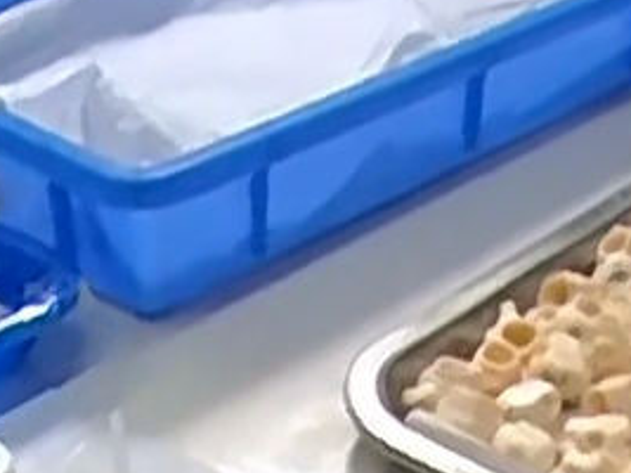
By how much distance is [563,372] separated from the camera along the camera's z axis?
0.469 meters

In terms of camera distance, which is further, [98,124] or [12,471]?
[98,124]

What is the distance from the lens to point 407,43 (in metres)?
0.622

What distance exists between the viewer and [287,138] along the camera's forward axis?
0.522m

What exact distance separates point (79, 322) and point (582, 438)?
17.8 cm

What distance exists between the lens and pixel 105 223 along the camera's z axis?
1.684 feet

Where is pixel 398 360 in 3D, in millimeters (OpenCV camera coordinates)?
(26, 40, 486)

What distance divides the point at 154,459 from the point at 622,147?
0.436 meters

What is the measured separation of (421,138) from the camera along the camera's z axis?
0.595 m

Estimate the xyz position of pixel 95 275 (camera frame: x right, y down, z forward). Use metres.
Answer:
(-0.077, 0.014, 0.528)

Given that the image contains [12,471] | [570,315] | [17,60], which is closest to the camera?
[12,471]

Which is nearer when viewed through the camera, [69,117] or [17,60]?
[69,117]

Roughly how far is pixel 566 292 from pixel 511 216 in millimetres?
396

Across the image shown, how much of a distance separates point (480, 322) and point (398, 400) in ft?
0.171

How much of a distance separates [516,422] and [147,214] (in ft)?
0.469

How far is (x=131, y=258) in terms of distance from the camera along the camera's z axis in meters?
0.515

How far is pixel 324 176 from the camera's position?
0.543 metres

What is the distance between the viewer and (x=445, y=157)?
0.615 m

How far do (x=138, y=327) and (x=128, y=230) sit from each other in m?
0.038

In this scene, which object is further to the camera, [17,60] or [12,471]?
[17,60]

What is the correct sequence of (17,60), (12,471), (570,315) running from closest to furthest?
(12,471), (570,315), (17,60)

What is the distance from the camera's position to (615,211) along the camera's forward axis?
0.581 m

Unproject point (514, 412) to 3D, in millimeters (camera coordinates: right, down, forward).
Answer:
(59, 52, 450)
